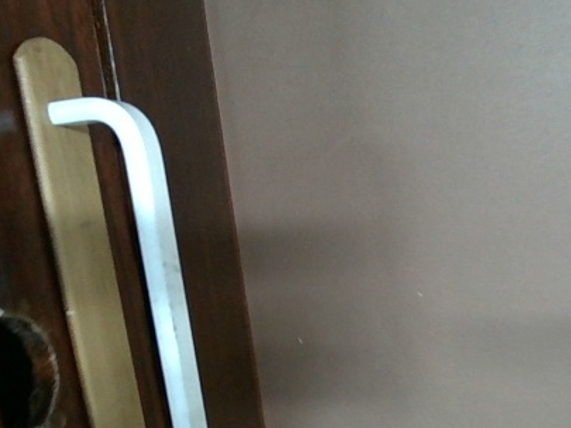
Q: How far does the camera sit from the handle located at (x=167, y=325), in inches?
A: Somewhere near 7.1 in.
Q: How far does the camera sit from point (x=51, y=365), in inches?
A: Somewhere near 6.7 in.
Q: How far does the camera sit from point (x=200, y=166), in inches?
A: Somewhere near 11.8 in.
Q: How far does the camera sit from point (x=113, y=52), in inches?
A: Somewhere near 8.9 in.
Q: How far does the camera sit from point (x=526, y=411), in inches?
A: Somewhere near 12.0 in.
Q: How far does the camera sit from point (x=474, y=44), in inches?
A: Somewhere near 11.5 in.
